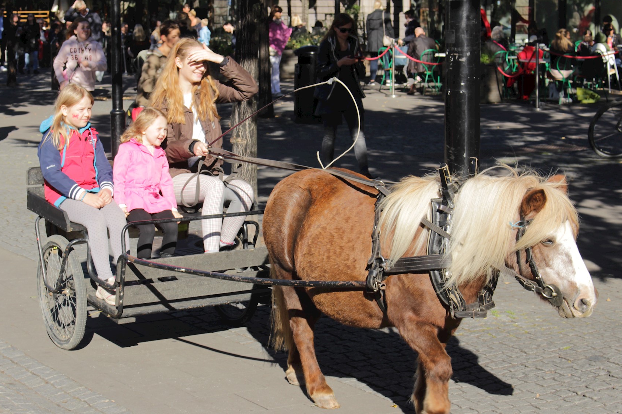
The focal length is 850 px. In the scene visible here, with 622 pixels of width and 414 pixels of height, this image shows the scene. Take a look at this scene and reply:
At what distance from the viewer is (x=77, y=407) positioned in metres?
4.64

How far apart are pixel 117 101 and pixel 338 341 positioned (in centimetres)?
660

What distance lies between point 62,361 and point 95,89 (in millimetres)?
18297

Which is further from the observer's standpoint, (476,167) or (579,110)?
(579,110)

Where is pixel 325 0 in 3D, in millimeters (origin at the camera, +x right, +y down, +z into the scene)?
(911, -12770, 52568)

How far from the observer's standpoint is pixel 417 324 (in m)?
4.08

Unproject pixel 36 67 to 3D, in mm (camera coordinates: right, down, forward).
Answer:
(-9284, -4741, 28552)

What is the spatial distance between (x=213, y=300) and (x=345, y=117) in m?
5.52

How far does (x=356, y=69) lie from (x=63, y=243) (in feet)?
20.2

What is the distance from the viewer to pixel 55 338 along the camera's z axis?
5634 millimetres

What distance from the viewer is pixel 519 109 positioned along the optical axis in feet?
57.3

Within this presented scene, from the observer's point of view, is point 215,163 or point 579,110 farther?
point 579,110

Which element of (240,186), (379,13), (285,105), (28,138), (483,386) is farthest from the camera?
(379,13)

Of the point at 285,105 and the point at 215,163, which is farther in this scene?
the point at 285,105

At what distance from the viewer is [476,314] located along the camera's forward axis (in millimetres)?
3962

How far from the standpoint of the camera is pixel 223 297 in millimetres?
5372

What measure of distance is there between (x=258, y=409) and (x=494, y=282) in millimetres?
1504

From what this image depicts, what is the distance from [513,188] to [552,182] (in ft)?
0.71

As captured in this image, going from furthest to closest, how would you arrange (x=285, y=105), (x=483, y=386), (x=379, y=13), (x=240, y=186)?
(x=379, y=13) → (x=285, y=105) → (x=240, y=186) → (x=483, y=386)

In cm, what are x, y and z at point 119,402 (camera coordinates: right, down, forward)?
(-107, 109, 473)

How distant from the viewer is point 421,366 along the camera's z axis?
14.3 ft

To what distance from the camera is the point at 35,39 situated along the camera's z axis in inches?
1099

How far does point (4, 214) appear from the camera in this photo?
958 cm
